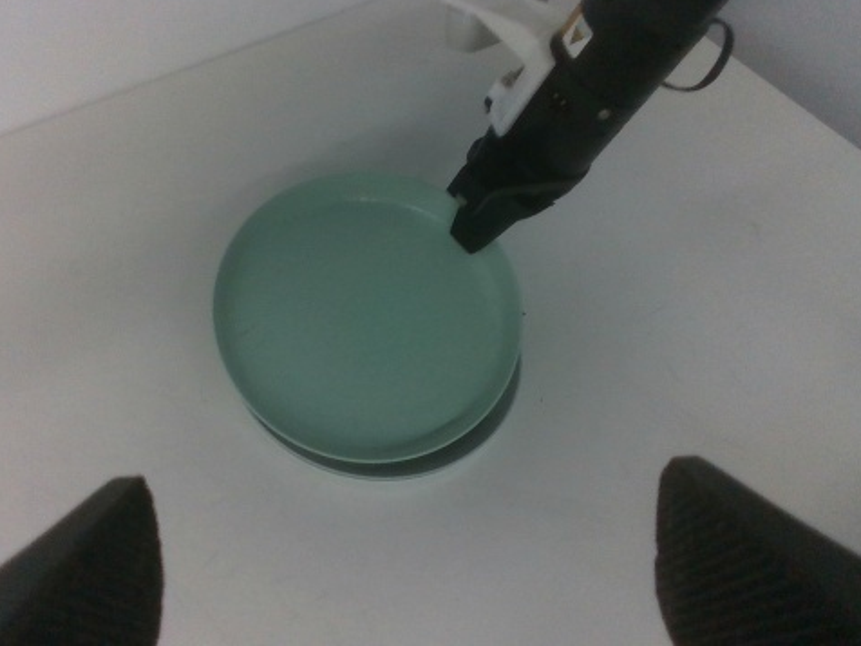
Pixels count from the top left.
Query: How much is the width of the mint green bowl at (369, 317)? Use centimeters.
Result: 20.1 centimeters
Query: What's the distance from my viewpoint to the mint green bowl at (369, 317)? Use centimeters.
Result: 55.9 centimeters
